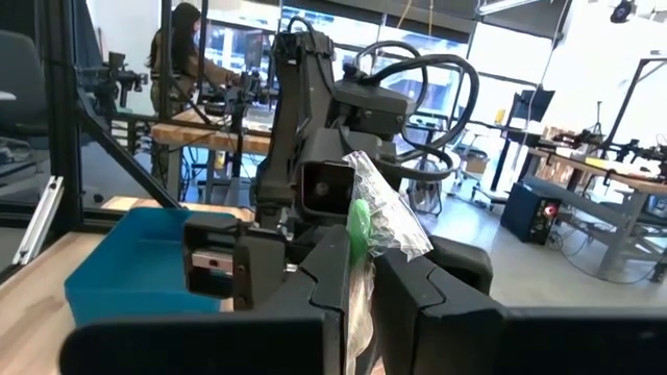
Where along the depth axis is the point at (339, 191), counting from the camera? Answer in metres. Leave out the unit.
0.20
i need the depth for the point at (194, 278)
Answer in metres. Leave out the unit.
0.22
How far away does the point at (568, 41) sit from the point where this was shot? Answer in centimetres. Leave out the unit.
408
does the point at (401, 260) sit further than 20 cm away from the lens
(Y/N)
N.
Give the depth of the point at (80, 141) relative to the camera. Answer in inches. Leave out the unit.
23
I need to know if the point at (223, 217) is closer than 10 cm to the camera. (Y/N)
N.
